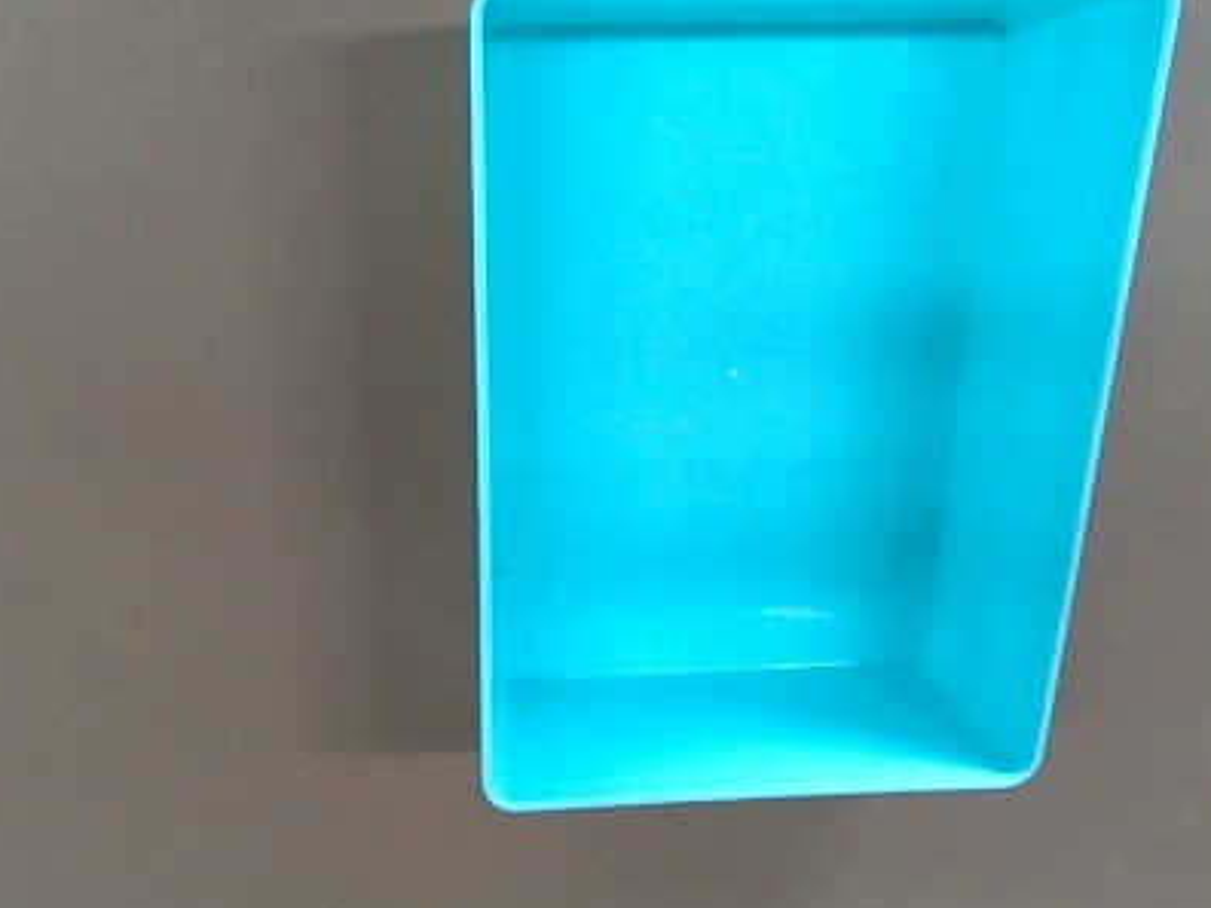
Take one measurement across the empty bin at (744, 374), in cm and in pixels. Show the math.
True size ≈ 25.7 cm
Edges: (478, 390), (1111, 385)
Size in the image = sqrt((1111 - 478)^2 + (390 - 385)^2) = 633 px
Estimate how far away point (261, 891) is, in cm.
62.4
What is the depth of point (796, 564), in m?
0.575
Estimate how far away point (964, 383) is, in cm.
54.3
